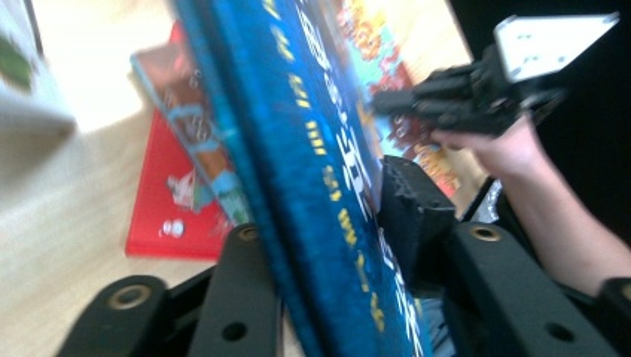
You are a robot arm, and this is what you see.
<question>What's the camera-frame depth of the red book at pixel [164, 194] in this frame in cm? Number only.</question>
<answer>21.8</answer>
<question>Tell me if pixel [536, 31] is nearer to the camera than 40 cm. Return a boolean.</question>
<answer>true</answer>
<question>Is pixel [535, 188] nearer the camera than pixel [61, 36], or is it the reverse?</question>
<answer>pixel [61, 36]</answer>
